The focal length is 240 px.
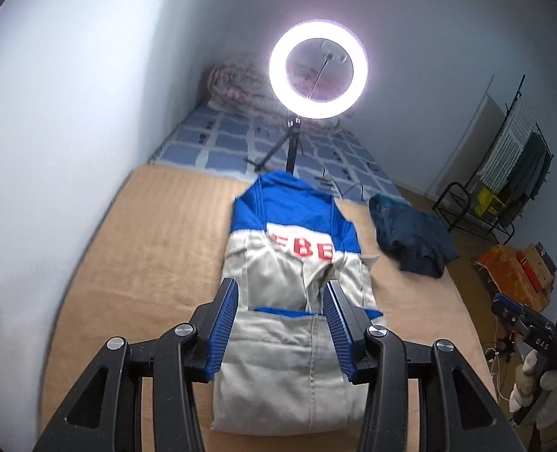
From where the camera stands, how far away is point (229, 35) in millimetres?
1041

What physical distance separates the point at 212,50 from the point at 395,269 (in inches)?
46.19

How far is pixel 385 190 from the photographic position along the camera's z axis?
94.7 cm

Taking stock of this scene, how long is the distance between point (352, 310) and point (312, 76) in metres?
0.573

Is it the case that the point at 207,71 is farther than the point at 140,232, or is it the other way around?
the point at 207,71

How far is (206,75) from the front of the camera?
97.2 cm

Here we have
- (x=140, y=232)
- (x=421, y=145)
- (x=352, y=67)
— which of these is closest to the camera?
(x=140, y=232)

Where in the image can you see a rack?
[508, 174]

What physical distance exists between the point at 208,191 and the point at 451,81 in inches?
81.73

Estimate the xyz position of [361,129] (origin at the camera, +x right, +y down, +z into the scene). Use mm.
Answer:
(631, -736, 1603)

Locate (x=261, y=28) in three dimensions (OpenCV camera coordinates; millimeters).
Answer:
(-102, -1195, 1044)

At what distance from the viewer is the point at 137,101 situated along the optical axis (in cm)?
39.2

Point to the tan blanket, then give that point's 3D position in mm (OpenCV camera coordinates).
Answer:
[148,251], at (-231, 45, 371)

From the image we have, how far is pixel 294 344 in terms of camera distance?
0.319 m

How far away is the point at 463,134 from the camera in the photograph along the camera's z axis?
1.593 metres

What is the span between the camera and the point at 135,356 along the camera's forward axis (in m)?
0.063

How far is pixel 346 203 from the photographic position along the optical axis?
713 mm

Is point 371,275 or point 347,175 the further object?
point 347,175

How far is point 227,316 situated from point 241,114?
1.122 metres
